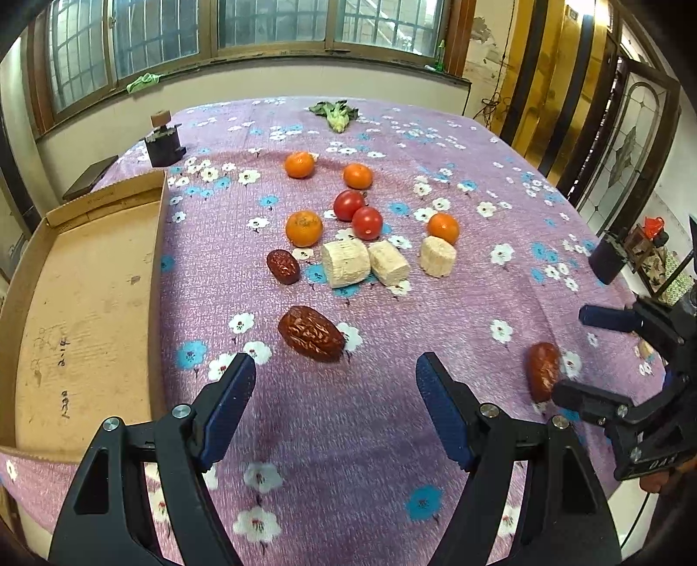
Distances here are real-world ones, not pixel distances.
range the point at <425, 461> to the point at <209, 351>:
158 millimetres
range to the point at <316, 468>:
125 millimetres
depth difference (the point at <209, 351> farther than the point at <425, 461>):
37 millimetres
